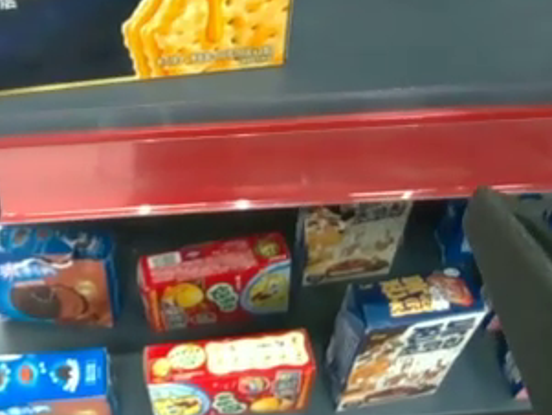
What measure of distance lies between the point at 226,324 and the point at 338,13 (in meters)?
0.404

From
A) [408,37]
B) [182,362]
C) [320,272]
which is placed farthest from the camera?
[320,272]

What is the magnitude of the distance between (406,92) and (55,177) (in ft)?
0.520

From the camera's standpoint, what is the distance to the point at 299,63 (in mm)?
286

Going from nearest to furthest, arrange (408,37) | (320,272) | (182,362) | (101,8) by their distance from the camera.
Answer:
(101,8) < (408,37) < (182,362) < (320,272)

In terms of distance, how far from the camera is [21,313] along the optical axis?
612 mm

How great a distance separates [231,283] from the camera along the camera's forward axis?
1.976ft

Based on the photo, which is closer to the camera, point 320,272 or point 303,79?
point 303,79

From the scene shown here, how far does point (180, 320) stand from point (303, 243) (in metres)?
0.151

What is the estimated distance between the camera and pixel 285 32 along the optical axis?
0.898 feet

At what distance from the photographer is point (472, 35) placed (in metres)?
0.305

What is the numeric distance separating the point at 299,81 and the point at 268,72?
1.5 cm

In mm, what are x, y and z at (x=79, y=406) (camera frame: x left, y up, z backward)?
(171, -175, -501)

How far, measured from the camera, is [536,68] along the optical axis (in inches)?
11.35

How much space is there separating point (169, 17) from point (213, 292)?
1.275 feet

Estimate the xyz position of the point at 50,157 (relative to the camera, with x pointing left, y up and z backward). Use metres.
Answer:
(0.099, 0.022, -0.255)

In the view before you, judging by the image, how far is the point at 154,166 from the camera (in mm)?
264

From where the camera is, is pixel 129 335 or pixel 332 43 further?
pixel 129 335

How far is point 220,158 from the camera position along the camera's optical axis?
0.268 m

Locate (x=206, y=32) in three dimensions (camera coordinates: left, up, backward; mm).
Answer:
(31, 76, -264)

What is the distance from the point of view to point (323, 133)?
0.887ft

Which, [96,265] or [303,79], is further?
[96,265]

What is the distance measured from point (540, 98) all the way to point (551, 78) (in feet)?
0.035
